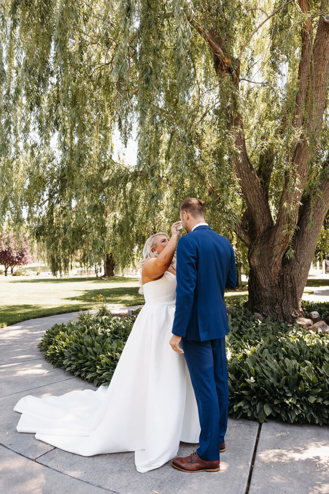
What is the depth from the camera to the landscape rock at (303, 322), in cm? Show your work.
Edge pixels: (295, 319), (312, 324)
Actual span across the view ≈ 33.9 cm
Span in the image = √((312 - 295)² + (324 - 319)²) = 18 px
Focal length ≈ 370 px
Depth = focal length × actual span / span in the image = 370 × 33.9 / 18 = 696.8 cm
